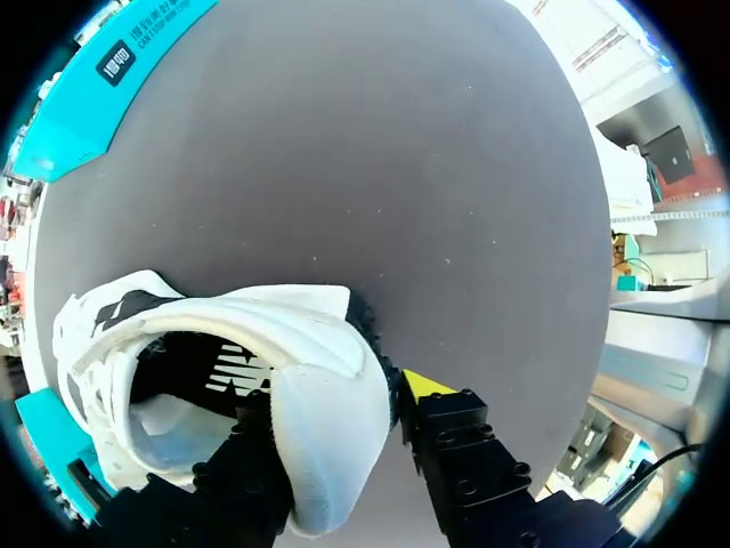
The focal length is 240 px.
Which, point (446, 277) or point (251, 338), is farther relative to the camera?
point (446, 277)

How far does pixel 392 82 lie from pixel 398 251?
0.501ft

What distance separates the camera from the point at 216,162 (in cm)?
14.4

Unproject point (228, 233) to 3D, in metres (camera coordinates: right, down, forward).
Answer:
(-0.092, -0.032, 0.146)

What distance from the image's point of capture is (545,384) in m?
0.17

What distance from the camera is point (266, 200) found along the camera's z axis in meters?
0.15

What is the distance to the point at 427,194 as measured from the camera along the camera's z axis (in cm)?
15.9

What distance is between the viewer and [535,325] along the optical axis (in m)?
0.17

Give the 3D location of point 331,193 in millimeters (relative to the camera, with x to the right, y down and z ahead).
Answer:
(-21, -57, 153)

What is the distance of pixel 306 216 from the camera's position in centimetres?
15.2

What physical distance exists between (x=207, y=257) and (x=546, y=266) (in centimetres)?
27.7

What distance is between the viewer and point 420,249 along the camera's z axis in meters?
0.16

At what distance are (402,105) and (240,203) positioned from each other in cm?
14.8

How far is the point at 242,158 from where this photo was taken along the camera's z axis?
147 mm

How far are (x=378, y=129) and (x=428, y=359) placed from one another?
0.17 metres

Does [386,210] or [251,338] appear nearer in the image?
[251,338]

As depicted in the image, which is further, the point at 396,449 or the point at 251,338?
the point at 396,449

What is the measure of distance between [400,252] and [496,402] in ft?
0.51

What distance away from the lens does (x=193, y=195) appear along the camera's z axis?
5.62 inches

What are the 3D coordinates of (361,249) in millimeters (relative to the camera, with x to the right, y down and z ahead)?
(-1, -19, 155)

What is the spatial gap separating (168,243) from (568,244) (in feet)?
1.18
